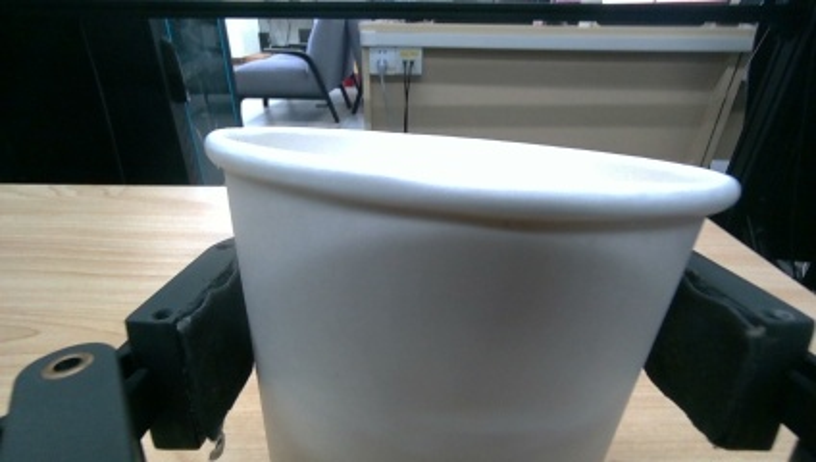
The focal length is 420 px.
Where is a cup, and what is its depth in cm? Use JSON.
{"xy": [462, 264], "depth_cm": 4.9}
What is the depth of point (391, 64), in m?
1.360
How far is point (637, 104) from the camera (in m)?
1.407
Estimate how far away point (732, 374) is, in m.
0.065
